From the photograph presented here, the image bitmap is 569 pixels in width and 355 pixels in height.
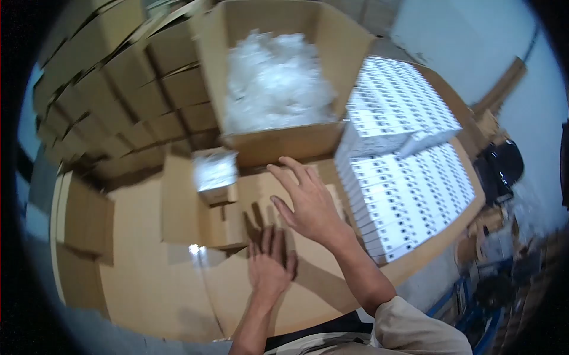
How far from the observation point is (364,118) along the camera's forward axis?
16.03 inches

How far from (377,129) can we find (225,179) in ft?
1.187

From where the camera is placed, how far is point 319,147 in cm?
47.9

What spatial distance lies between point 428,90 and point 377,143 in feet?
1.438

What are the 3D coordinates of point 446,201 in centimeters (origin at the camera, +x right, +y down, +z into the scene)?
(46.2, 11.2, 41.1)

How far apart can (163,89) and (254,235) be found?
1.239 ft

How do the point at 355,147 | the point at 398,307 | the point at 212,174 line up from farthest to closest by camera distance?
the point at 355,147 → the point at 212,174 → the point at 398,307

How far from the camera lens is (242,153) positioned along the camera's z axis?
0.421 meters

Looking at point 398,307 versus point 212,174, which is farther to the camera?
point 212,174

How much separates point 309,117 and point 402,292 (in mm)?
1446

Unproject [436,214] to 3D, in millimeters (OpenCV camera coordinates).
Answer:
(395, 138, 390)

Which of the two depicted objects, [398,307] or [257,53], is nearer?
[398,307]

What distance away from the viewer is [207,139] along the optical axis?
44.4 cm

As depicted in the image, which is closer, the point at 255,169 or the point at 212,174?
the point at 212,174

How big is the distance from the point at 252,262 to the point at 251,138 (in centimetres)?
27.8

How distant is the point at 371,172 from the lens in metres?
0.435

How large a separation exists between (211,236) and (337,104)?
449 mm

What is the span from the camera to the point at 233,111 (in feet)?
1.223

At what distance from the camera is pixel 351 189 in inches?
18.41

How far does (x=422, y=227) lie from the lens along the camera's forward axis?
0.368 meters

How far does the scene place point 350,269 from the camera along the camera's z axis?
0.261 m

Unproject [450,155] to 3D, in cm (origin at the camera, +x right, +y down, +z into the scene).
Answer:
(58.8, -3.8, 50.8)

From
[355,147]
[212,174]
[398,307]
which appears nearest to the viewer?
[398,307]
